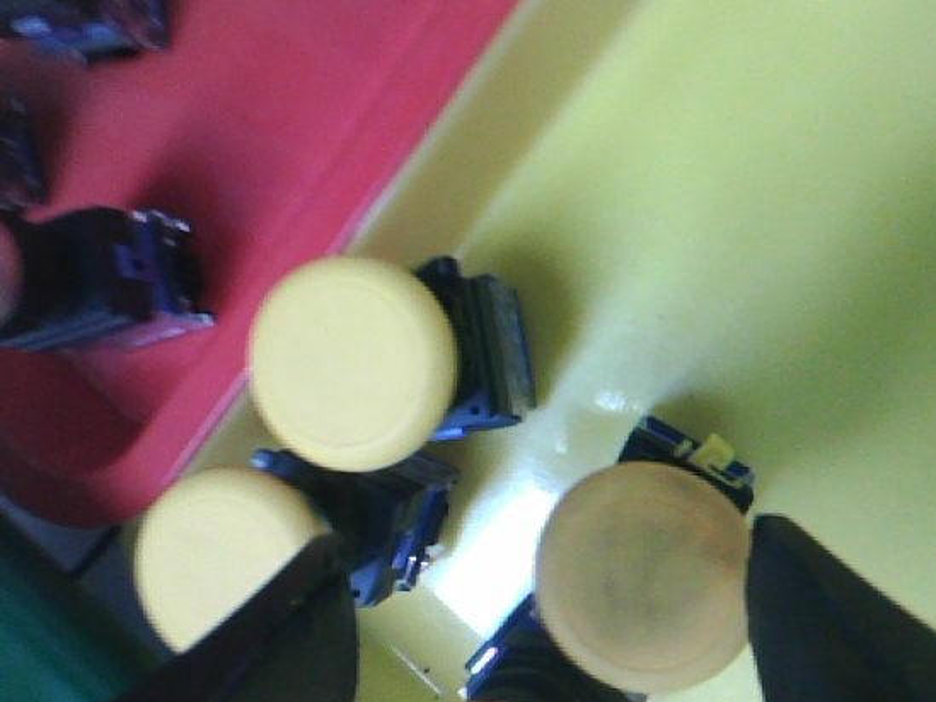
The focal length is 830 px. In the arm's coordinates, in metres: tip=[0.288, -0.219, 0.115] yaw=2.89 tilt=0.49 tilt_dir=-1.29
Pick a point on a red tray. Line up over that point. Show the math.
Red tray: at (258, 111)
Going straight down, the gripper lands at: (587, 564)
Error right in the image ≈ -0.105 m
Error up in the image ≈ 0.109 m
Image right, in the arm's axes = (cos(yaw), sin(yaw)) = (cos(2.89), sin(2.89)) = (-0.969, 0.249)
Image up, in the arm's axes = (-sin(yaw), cos(yaw)) = (-0.249, -0.969)
Move = error right × image right + error up × image up = -0.105 × (-0.969, 0.249) + 0.109 × (-0.249, -0.969) = (0.075, -0.132) m
Goal = tip + move = (0.288, -0.219) + (0.075, -0.132) = (0.363, -0.351) m
Distance to move = √(0.075² + (-0.132)²) = 0.152 m
Already lined up (within 0.02 m)? 0.152 ≥ 0.02, so no
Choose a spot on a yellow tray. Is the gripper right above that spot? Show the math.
Yellow tray: at (853, 229)
Going straight down, the gripper lands at: (587, 564)
Error right in the image ≈ 0.050 m
Error up in the image ≈ 0.067 m
Image right, in the arm's axes = (cos(yaw), sin(yaw)) = (cos(2.89), sin(2.89)) = (-0.969, 0.249)
Image up, in the arm's axes = (-sin(yaw), cos(yaw)) = (-0.249, -0.969)
Move = error right × image right + error up × image up = 0.050 × (-0.969, 0.249) + 0.067 × (-0.249, -0.969) = (-0.065, -0.052) m
Goal = tip + move = (0.288, -0.219) + (-0.065, -0.052) = (0.223, -0.271) m
Distance to move = √((-0.065)² + (-0.052)²) = 0.083 m
Lined up (within 0.02 m)? 0.083 ≥ 0.02, so no
